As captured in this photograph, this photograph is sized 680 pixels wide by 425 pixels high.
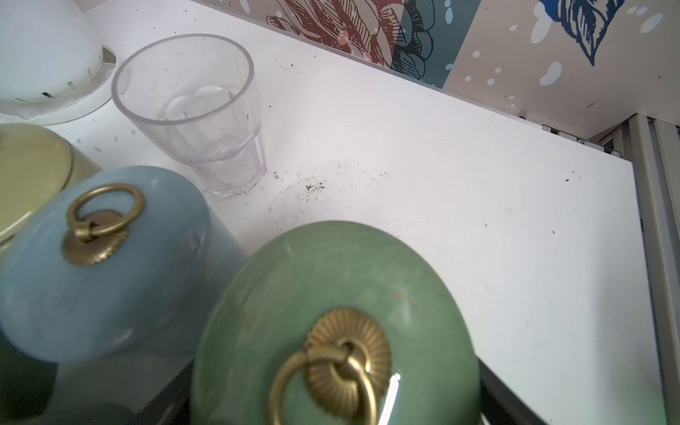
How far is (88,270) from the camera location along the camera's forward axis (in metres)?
0.088

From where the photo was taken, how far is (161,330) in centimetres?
9.6

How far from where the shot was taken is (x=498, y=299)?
182 millimetres

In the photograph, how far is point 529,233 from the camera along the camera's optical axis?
0.684 ft

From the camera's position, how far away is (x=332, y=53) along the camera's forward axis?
316 millimetres

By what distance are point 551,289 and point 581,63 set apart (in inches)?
10.27

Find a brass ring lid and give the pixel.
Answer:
(332, 286)

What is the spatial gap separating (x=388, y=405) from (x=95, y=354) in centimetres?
10.2

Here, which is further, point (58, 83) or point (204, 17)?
point (204, 17)

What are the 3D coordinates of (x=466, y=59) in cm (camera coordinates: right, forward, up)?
(17.9, 32.5, 18.9)

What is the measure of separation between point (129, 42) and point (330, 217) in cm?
35.3

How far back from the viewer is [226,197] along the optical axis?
8.37 inches

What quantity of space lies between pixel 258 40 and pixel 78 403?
0.374 m

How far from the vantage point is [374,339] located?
64mm

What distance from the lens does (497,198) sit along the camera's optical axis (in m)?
0.224

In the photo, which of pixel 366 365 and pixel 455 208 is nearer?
pixel 366 365

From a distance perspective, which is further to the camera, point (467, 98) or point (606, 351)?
point (467, 98)

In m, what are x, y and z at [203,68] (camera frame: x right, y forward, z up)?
(-0.100, 0.181, 0.099)
